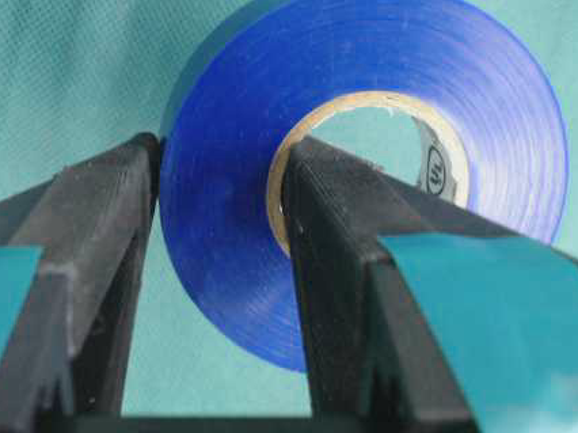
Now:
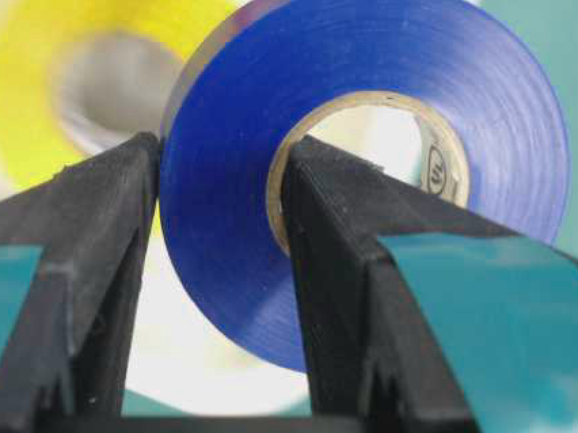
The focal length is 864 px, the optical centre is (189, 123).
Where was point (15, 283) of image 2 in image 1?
on the gripper
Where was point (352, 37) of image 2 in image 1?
moved
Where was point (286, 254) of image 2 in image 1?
moved
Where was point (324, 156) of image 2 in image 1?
on the gripper
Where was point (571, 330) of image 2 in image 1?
on the gripper
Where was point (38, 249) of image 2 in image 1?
on the gripper
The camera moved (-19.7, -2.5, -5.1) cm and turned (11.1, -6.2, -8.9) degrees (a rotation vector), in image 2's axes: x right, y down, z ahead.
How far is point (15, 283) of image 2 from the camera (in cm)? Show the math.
In image 1: it moves with the camera, so can't triangulate
Estimated depth ≈ 8.3 cm
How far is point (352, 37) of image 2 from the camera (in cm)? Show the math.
In image 1: it moved, so can't triangulate
Estimated depth ≈ 13.2 cm
